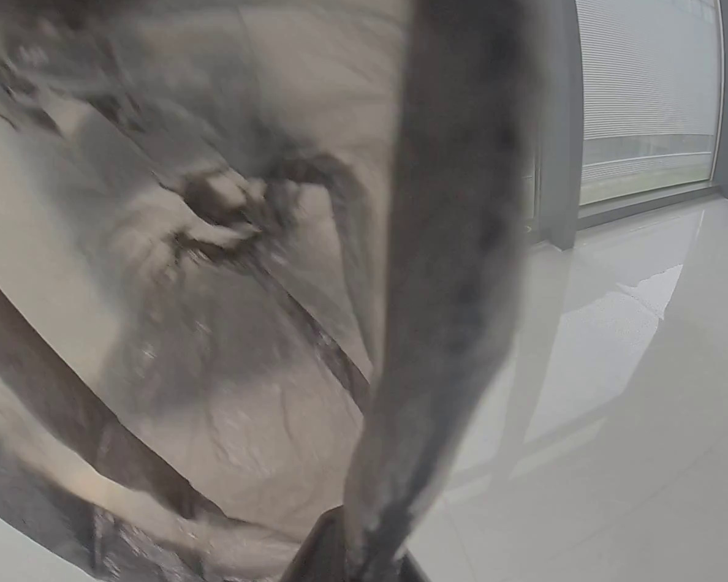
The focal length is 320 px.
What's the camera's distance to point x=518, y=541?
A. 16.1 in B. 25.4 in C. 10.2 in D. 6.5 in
A
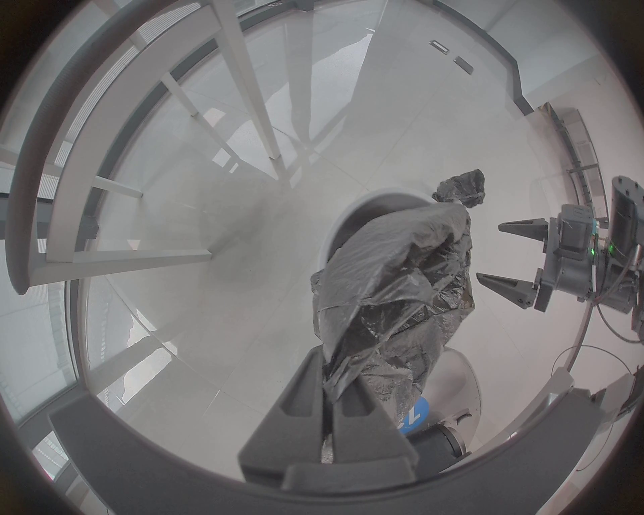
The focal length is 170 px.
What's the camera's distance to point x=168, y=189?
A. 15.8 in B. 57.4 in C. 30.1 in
A
